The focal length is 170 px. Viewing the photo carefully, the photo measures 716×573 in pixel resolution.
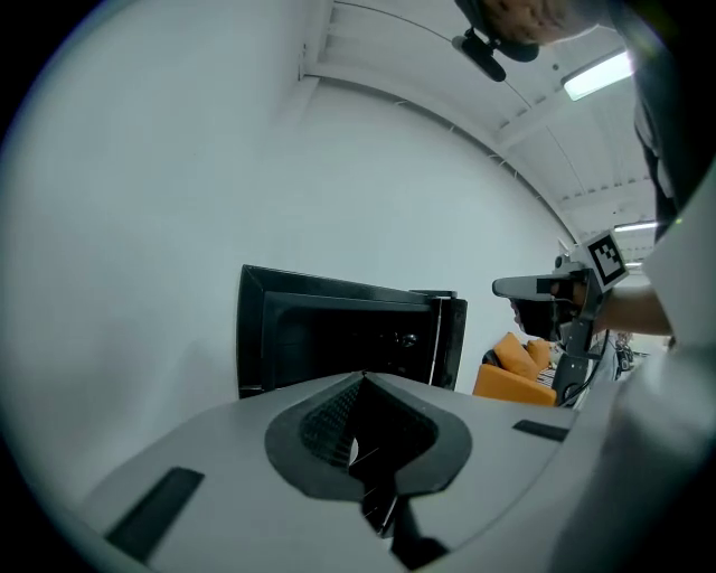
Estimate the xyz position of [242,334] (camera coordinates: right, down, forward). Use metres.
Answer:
(-0.100, 0.042, 0.121)

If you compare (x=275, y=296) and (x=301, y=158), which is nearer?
(x=275, y=296)

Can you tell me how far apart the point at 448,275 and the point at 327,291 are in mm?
1104

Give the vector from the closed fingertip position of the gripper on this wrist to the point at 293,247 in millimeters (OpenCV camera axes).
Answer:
(-372, -249, 743)

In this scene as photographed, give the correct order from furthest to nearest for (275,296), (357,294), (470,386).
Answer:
(470,386), (357,294), (275,296)

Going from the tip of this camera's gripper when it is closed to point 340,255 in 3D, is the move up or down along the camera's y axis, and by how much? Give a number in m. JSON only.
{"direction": "up", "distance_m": 0.215}

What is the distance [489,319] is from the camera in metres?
1.167

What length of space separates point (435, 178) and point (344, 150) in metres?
0.694

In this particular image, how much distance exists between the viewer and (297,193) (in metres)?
0.850

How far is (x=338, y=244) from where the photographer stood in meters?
0.927

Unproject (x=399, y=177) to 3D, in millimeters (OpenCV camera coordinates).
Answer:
(259, -732, 1026)

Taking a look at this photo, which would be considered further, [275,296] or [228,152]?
[228,152]

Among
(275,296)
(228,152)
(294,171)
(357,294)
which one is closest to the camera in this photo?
(275,296)

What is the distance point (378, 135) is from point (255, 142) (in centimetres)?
83.8

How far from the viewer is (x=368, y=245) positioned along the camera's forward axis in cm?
96.9

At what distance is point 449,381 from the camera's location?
1.045 feet

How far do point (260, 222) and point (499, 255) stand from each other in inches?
70.05

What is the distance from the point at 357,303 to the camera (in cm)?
20.0

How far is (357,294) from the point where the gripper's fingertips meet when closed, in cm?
10.0

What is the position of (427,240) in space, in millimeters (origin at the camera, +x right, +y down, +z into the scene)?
(434, -293, 1050)

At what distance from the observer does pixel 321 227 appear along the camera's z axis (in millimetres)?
899

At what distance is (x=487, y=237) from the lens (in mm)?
1182

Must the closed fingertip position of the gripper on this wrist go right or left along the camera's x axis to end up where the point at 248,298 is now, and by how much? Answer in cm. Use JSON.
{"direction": "left", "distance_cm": 10.1}

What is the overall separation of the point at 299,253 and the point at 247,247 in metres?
0.273

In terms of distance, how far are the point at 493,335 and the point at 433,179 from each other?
1.345 m

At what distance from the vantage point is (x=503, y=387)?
924 mm

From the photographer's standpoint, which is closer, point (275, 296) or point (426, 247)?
point (275, 296)
